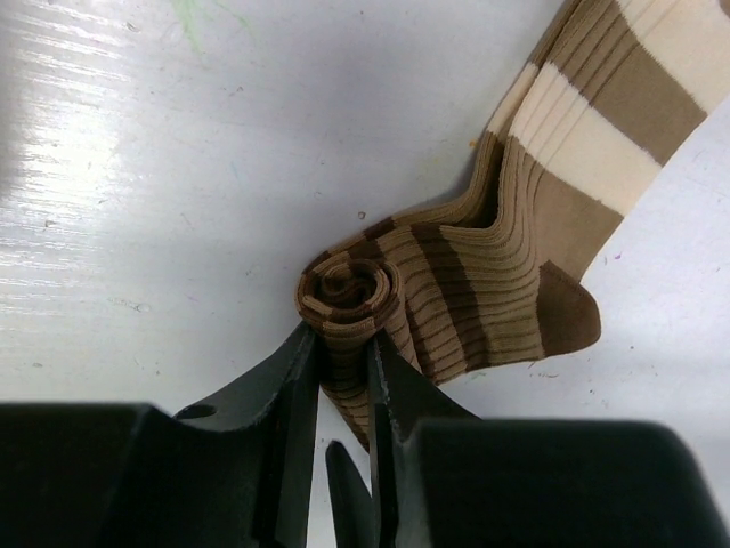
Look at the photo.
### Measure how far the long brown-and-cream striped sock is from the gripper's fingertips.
Approx. 2 inches.

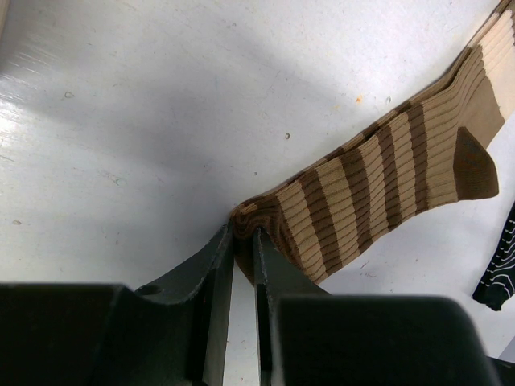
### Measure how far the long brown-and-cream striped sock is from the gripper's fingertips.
Approx. 5 inches.

